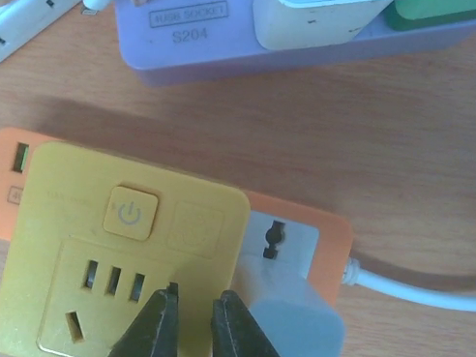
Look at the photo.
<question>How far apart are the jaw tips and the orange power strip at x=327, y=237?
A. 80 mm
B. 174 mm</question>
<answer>A. 80 mm</answer>
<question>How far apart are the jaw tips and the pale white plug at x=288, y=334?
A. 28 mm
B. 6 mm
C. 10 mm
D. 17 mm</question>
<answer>A. 28 mm</answer>
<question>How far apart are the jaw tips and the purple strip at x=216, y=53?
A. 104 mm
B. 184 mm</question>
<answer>A. 104 mm</answer>
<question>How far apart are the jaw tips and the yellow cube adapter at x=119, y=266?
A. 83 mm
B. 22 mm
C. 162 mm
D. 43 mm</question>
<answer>B. 22 mm</answer>
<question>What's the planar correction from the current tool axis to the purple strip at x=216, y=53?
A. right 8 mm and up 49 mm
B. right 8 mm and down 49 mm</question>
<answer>A. right 8 mm and up 49 mm</answer>
